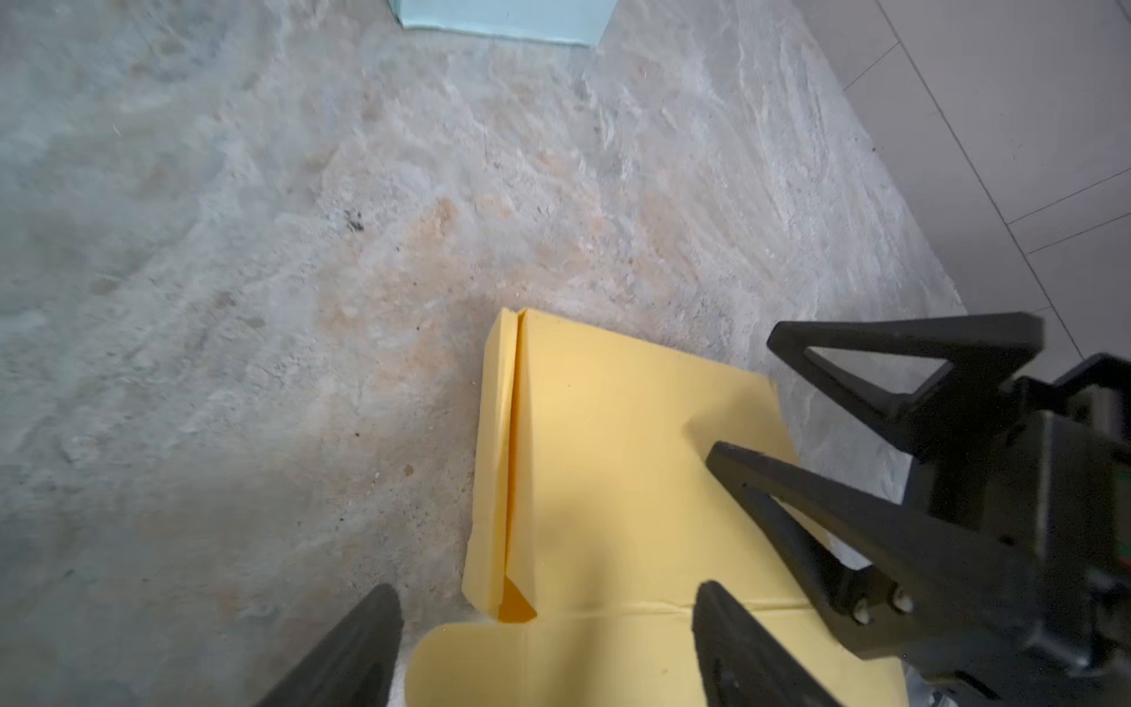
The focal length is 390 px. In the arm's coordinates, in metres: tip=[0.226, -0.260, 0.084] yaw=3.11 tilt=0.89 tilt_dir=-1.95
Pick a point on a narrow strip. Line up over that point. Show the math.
Narrow strip: at (496, 466)
Spot straight below the gripper: (505, 590)
Error right in the picture ≈ -0.001 m
Error up in the picture ≈ 0.035 m
Picture right, in the arm's axes = (cos(yaw), sin(yaw)) = (cos(3.11), sin(3.11)) = (-1.000, 0.032)
Picture up, in the arm's axes = (-sin(yaw), cos(yaw)) = (-0.032, -1.000)
Move = error right * picture right + error up * picture up = -0.001 * (-1.000, 0.032) + 0.035 * (-0.032, -1.000) = (0.000, -0.035) m
Goal = tip + move = (0.226, -0.260) + (0.000, -0.035) = (0.226, -0.295) m
Distance to move = sqrt(0.000^2 + (-0.035)^2) = 0.035 m
Lined up to begin with (within 0.02 m)? 0.035 >= 0.02, so no
